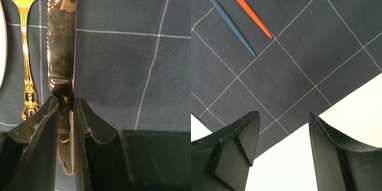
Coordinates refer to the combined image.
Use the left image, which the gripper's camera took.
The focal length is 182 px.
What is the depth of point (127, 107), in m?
0.159
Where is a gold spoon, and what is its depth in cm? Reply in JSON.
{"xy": [25, 38], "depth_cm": 14.2}
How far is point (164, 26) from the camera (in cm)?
12.7
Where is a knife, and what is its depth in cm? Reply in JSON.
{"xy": [62, 24], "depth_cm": 12.3}
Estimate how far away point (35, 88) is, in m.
0.161
